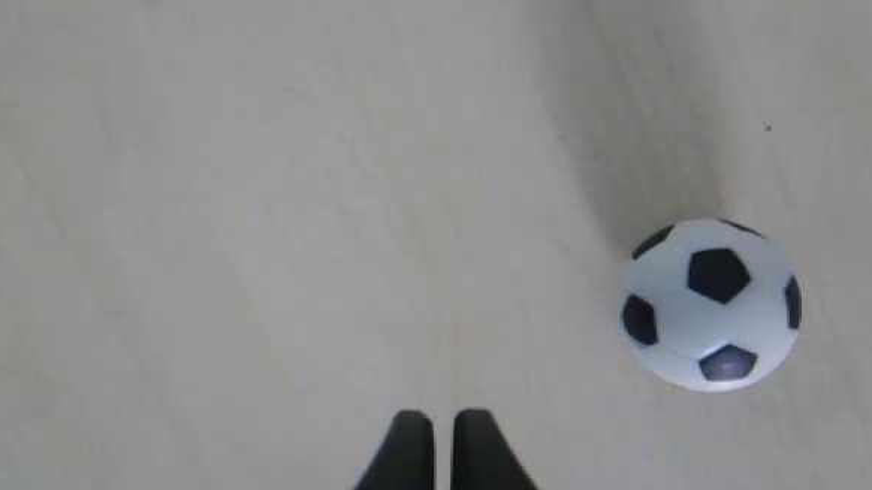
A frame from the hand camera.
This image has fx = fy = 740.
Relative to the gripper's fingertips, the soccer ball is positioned 1.9 inches right, 0.7 inches up and 0.8 inches forward.
